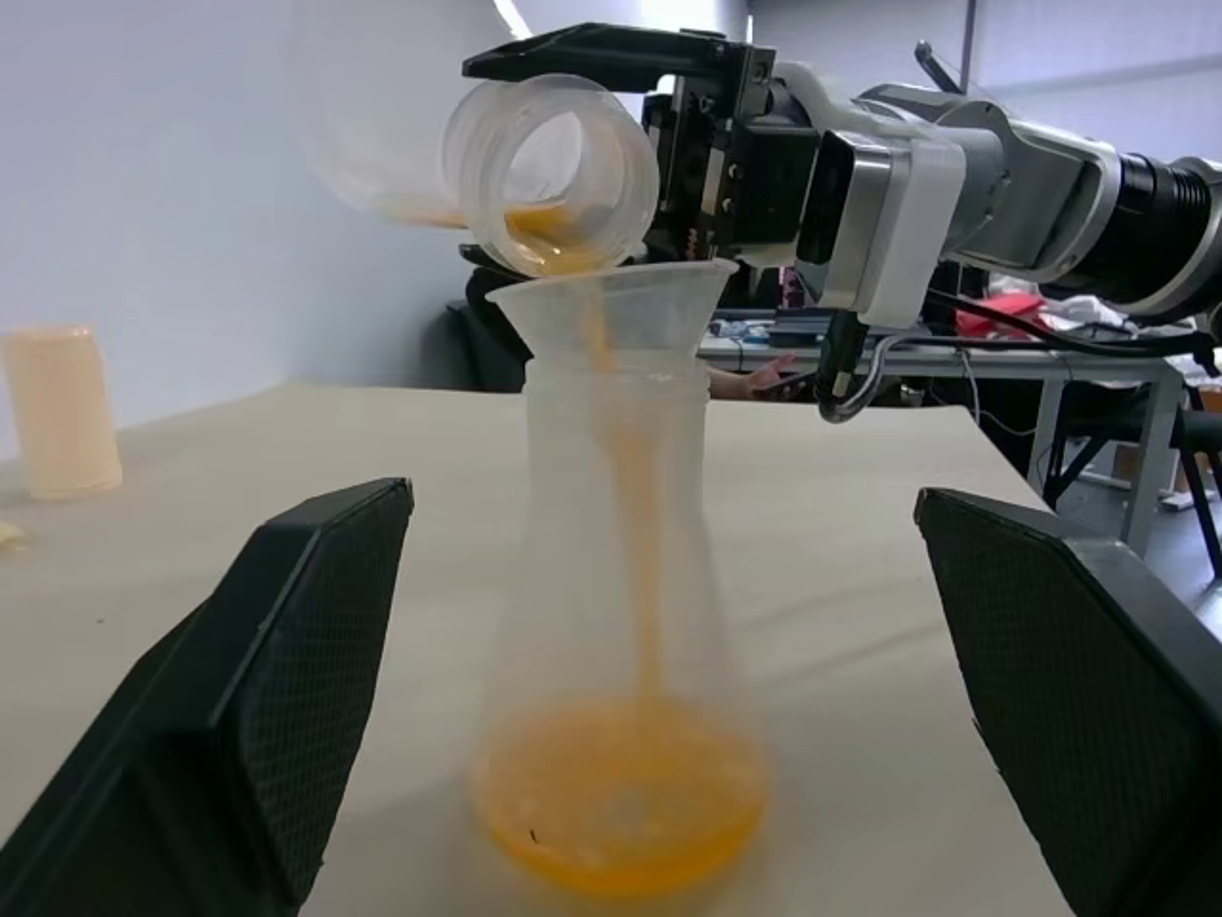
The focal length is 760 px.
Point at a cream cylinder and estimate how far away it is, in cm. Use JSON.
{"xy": [62, 405], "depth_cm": 51.9}
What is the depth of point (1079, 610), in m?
0.068
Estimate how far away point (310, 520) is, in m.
0.077
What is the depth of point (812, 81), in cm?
22.0
